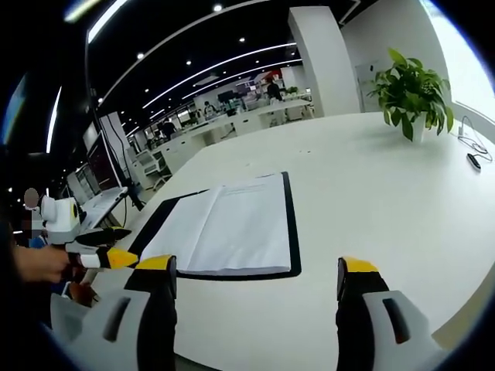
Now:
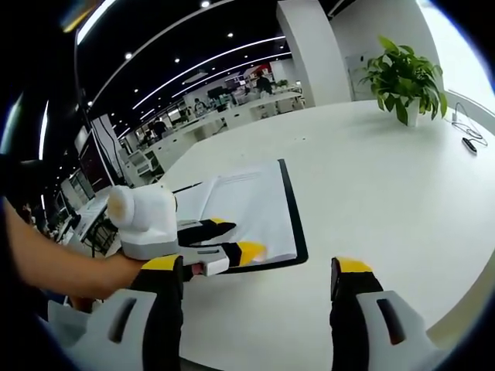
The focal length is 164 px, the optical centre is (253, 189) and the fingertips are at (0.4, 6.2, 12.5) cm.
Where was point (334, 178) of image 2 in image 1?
[334, 193]
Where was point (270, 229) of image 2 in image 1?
[269, 240]
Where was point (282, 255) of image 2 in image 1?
[278, 267]
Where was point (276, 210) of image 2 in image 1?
[275, 222]
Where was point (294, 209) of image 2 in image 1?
[292, 222]
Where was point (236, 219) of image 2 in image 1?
[237, 228]
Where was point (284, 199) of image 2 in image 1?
[284, 212]
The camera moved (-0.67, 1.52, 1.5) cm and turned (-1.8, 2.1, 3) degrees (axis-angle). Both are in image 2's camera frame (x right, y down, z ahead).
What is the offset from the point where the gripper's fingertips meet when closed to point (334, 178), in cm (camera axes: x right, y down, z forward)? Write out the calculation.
In image 1: (334, 193)
Lens distortion: small
With the camera's turn undone = (334, 193) rotated by (1.8, -2.1, -3) degrees = (327, 184)
Parallax in x = 327 - 334 = -7 px, too small to triangulate
Estimated depth ≈ 31.8 cm
Right of the camera ≈ 17.1 cm
Down from the camera ≈ -2.3 cm
From the fingertips = (right, down, depth) - fingertips = (17.1, -2.3, 31.8) - (0.4, 6.2, 12.5) = (16.7, -8.5, 19.3) cm
Between the fingers? no
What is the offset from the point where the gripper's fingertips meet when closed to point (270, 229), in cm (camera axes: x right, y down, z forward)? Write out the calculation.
In image 1: (269, 240)
Lens distortion: small
With the camera's turn undone = (269, 240) rotated by (1.8, -2.1, -3) degrees = (265, 234)
Parallax in x = 265 - 270 = -5 px, too small to triangulate
Estimated depth ≈ 25.1 cm
Right of the camera ≈ 2.6 cm
Down from the camera ≈ 6.3 cm
From the fingertips = (right, down, depth) - fingertips = (2.6, 6.3, 25.1) - (0.4, 6.2, 12.5) = (2.2, 0.1, 12.6) cm
Between the fingers? no
